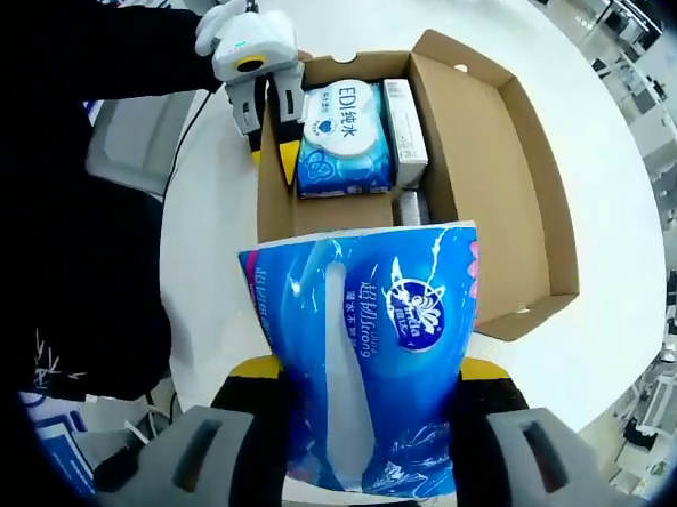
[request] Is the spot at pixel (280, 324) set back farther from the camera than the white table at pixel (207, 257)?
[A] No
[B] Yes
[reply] [A]
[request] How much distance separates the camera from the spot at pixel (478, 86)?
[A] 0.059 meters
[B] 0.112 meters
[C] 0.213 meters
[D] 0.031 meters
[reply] [C]
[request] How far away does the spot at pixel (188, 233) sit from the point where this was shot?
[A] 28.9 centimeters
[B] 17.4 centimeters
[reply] [A]
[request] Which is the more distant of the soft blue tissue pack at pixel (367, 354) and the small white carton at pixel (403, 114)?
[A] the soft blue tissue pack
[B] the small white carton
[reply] [B]
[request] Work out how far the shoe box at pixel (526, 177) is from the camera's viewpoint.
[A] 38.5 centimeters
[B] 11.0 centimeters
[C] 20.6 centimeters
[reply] [C]
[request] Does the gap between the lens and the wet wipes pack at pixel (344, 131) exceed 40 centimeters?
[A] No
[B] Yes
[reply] [A]
